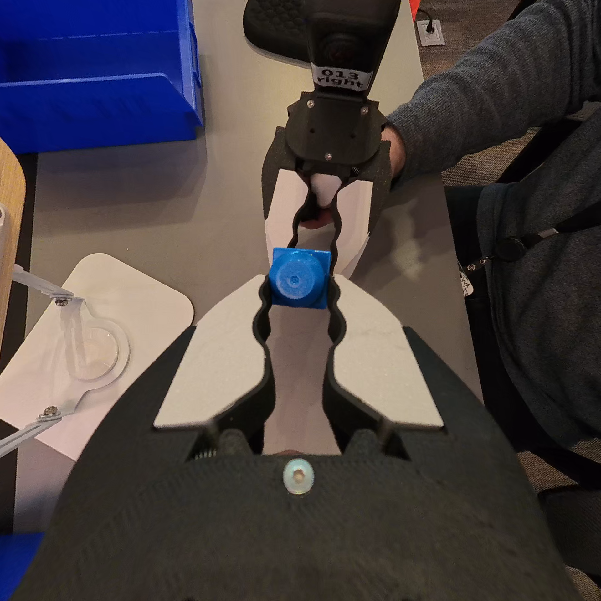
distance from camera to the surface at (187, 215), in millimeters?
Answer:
347mm
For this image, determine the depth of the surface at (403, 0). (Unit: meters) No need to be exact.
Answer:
0.41m
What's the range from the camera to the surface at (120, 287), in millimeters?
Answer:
326mm
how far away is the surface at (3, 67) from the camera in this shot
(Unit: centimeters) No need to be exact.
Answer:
36cm
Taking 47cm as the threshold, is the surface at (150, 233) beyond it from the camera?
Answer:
No
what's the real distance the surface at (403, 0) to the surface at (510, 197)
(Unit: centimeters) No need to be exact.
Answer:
37cm
